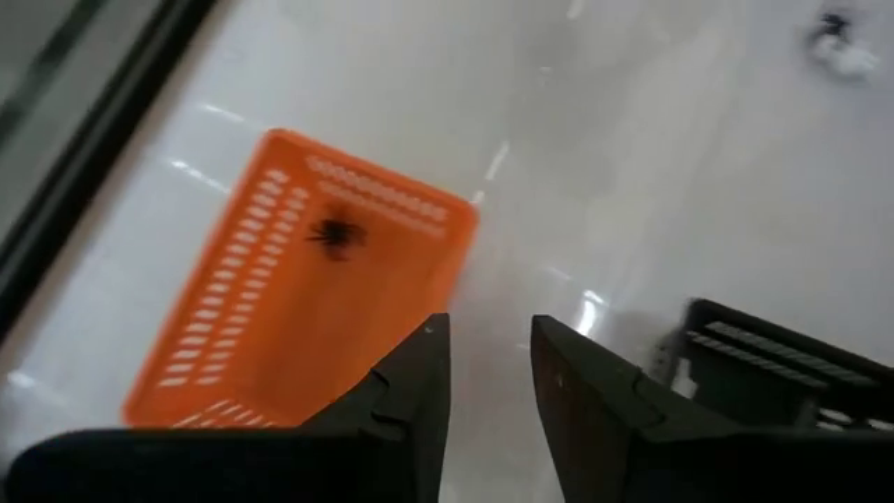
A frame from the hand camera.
Q1. In 3D, how far are the fingertips from the orange tray at (x=252, y=329)? Answer in centimeters.
A1. Around 18.7 cm, I'd say.

